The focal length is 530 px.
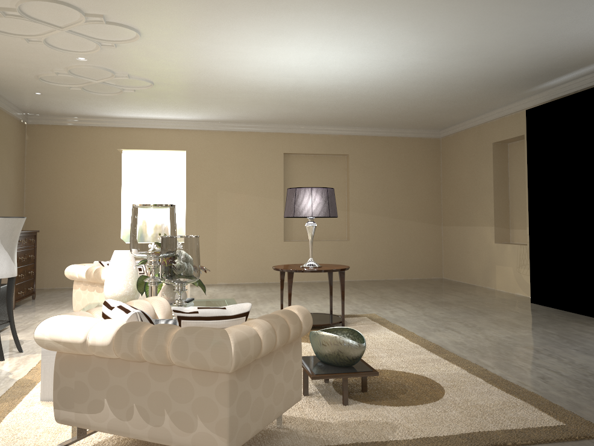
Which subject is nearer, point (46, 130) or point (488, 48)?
point (488, 48)

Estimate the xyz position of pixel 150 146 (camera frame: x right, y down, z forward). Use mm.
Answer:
(-2112, -1107, 7645)

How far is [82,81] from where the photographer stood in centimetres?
551

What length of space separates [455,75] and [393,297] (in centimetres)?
264

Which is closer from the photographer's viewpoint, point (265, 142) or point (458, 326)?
point (458, 326)

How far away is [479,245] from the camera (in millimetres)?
7430

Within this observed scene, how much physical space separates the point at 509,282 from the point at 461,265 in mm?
1221

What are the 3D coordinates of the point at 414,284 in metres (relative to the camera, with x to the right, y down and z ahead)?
(1.67, 0.88, 7.66)

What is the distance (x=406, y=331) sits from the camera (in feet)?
14.2

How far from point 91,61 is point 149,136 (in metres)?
2.82

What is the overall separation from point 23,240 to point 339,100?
3.93m

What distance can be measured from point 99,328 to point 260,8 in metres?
2.58

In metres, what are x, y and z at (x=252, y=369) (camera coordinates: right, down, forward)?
(-0.15, 0.50, 1.85)

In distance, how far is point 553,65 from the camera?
497cm

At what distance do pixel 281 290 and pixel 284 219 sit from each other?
3.43 metres

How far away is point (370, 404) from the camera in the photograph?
8.60 feet

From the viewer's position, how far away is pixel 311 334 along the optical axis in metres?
2.84

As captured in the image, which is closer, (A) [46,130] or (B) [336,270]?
(B) [336,270]

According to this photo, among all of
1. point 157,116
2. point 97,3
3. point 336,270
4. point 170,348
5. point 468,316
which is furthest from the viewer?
point 157,116

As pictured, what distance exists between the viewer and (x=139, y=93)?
603 centimetres

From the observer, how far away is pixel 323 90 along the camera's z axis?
5912 mm

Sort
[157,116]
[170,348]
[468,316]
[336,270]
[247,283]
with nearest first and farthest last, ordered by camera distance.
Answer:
1. [170,348]
2. [336,270]
3. [468,316]
4. [157,116]
5. [247,283]

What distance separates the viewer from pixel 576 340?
406 cm
